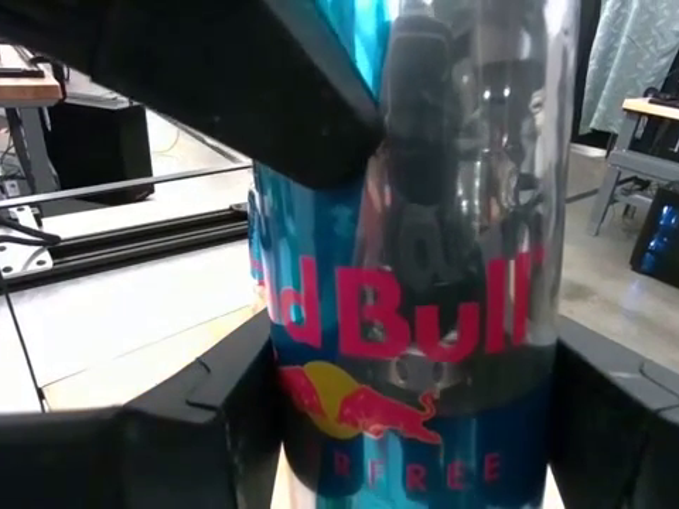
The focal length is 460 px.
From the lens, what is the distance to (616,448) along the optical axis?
63 millimetres

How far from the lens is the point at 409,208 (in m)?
0.062

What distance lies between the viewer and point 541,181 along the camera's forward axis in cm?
6.5

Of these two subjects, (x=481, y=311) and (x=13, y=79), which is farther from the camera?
(x=13, y=79)

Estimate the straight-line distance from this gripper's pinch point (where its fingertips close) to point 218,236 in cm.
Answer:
56.2

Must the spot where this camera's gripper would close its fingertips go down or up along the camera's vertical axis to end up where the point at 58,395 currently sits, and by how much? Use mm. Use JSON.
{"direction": "down", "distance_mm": 80}

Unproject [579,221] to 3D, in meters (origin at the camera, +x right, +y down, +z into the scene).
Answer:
(1.665, -0.231, 3.053)

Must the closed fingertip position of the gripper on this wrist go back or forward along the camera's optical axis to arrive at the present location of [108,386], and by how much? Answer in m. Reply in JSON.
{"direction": "forward", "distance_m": 0.226}

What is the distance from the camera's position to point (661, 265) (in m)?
2.312

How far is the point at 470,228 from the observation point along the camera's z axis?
0.062 m

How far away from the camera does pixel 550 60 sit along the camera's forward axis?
0.201 feet

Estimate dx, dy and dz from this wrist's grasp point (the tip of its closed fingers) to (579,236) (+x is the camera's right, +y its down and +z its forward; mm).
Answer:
(1512, -131, 2694)

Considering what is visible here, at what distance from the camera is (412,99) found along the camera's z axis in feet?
0.196

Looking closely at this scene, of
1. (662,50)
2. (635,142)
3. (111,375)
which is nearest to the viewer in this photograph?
(111,375)

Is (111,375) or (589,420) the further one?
(111,375)

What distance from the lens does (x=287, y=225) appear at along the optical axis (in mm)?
69

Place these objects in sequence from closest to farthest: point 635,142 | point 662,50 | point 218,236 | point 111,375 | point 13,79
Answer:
point 111,375
point 218,236
point 13,79
point 635,142
point 662,50

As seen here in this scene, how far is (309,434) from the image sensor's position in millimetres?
76

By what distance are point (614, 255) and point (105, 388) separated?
2900mm

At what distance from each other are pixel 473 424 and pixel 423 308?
0.067 feet

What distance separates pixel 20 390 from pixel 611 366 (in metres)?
0.445

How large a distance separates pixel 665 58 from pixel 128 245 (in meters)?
4.538

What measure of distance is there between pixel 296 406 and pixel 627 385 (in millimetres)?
51

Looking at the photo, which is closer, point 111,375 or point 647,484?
point 647,484

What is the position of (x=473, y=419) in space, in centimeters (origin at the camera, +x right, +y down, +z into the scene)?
(2.0, 2.5, 6.8)

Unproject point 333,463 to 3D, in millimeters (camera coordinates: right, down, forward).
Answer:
(-1, 34, 74)

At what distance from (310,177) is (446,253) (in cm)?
2.2
